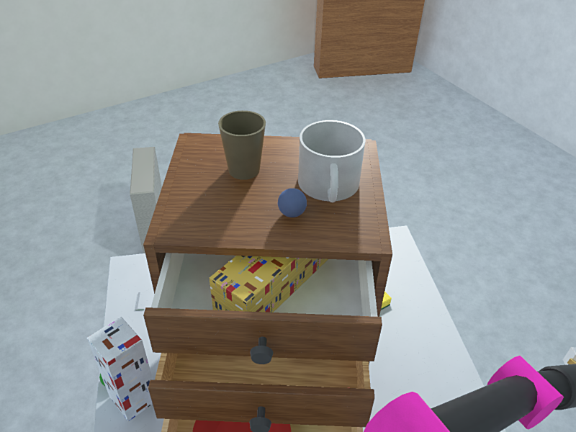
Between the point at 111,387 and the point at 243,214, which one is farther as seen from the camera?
the point at 111,387

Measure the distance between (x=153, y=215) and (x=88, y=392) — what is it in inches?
60.17

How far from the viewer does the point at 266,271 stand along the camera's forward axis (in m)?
0.706

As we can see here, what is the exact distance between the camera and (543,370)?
2.347ft

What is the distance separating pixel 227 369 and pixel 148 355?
1.394 feet

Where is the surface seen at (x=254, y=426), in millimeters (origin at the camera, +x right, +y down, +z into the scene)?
(-42, 262, 676)

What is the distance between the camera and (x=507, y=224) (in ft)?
8.995

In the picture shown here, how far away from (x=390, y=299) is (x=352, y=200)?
0.530 metres

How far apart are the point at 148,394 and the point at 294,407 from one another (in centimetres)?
45.0

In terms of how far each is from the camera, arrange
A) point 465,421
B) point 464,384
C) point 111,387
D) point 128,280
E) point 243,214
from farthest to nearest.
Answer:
1. point 128,280
2. point 464,384
3. point 111,387
4. point 243,214
5. point 465,421

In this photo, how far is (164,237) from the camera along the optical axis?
71.7cm

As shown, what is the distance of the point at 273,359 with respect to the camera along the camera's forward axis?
0.798m

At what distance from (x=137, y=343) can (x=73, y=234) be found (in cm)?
186.7

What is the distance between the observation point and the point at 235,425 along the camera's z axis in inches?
32.20

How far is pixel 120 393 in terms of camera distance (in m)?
0.974

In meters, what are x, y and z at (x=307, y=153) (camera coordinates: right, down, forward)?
(0.026, -0.086, 0.742)

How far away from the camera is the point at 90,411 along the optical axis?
195.9 centimetres

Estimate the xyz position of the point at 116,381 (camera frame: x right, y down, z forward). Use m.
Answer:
(-0.299, 0.287, 0.947)

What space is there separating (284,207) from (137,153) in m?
1.783

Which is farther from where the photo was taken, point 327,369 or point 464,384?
point 464,384

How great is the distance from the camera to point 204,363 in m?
0.791

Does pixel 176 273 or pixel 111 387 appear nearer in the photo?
pixel 176 273

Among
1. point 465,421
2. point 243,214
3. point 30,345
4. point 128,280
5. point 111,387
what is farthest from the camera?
point 30,345
